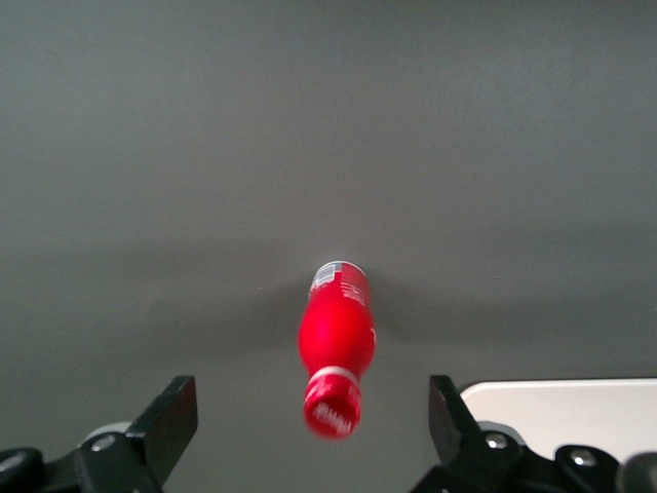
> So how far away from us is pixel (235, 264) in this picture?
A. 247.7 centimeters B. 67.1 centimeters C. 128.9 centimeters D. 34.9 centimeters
D
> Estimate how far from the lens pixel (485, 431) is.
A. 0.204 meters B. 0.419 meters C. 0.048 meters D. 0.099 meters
D
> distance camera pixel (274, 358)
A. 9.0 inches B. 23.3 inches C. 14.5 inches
C
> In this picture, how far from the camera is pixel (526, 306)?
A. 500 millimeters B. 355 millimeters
B
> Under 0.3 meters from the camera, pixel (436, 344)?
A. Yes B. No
B
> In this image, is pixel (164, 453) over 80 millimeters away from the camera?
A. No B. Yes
B
